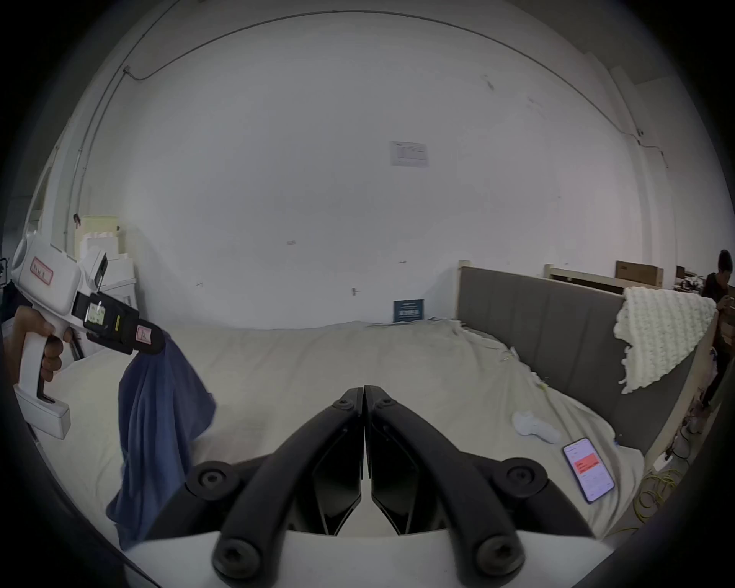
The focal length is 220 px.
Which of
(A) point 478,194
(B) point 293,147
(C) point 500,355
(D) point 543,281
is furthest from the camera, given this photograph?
(A) point 478,194

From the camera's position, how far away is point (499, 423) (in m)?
0.380

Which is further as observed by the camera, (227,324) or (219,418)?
(227,324)

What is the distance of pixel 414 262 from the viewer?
3.905 feet

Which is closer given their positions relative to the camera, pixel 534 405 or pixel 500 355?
pixel 534 405

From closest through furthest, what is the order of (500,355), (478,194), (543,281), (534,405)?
(534,405), (543,281), (500,355), (478,194)

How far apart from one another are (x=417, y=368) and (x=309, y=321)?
728 millimetres

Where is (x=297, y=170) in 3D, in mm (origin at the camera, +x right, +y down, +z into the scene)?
(-393, -688, 1040)

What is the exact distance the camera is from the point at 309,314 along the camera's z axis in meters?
1.189

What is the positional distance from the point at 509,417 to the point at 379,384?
368 mm

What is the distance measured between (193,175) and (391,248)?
4.511 feet

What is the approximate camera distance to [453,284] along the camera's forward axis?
123.3 centimetres

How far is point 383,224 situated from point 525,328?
853 millimetres

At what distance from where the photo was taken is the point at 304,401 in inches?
20.46

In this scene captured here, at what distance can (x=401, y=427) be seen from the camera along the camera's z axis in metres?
0.069

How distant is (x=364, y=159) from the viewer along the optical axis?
1058 millimetres

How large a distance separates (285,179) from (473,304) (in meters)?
1.184

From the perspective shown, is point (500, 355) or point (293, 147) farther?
point (293, 147)

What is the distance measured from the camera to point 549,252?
126.0 cm

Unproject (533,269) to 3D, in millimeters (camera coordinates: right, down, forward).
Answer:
(1193, -180, 1271)

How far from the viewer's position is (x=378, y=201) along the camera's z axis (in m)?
1.111

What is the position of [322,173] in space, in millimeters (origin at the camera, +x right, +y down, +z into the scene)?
(-247, -664, 1056)

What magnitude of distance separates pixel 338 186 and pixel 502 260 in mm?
1110
